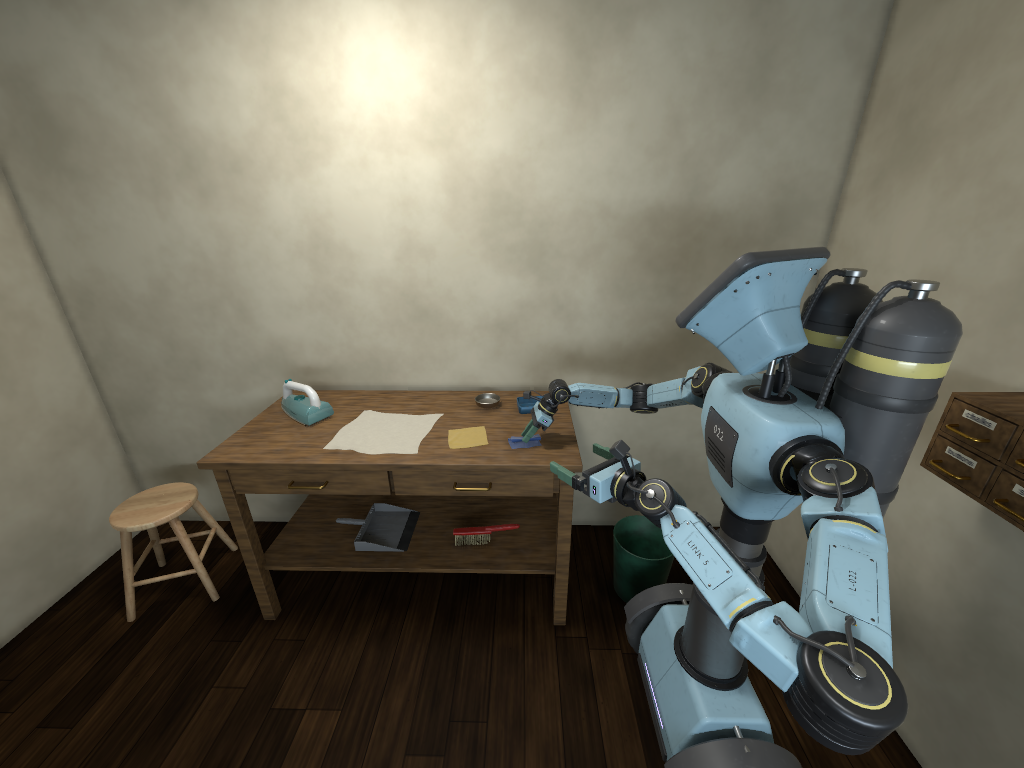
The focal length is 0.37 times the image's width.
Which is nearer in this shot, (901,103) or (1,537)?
(901,103)

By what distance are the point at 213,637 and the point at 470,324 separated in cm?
164.4

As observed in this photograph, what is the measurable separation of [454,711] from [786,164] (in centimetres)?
229.9

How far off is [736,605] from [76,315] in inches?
104.85

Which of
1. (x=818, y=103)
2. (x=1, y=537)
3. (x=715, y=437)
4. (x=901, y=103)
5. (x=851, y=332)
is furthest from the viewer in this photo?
(x=1, y=537)

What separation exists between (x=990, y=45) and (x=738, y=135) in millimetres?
605

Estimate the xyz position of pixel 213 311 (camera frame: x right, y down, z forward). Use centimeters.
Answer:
(-132.1, -32.1, 181.7)

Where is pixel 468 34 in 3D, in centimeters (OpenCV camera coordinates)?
(-15.0, -120.3, 141.4)

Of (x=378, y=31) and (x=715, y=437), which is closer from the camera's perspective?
(x=715, y=437)

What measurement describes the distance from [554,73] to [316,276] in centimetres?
120.8

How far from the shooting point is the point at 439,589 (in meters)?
1.854

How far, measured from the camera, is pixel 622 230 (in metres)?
1.645

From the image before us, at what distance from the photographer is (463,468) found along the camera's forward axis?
136.6cm

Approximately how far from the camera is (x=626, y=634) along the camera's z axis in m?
1.650

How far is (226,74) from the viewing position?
147.7 centimetres

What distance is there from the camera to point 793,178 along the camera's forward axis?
5.113ft

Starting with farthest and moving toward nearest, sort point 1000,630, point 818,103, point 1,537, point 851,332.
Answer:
point 1,537
point 818,103
point 1000,630
point 851,332

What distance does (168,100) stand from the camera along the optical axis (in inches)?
59.53

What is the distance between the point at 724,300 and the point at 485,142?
3.819 ft

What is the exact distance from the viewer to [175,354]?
6.238 ft

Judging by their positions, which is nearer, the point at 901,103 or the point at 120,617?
the point at 901,103

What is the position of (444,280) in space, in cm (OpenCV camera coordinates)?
(-28.6, -43.8, 173.9)

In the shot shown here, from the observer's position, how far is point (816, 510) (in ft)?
2.094
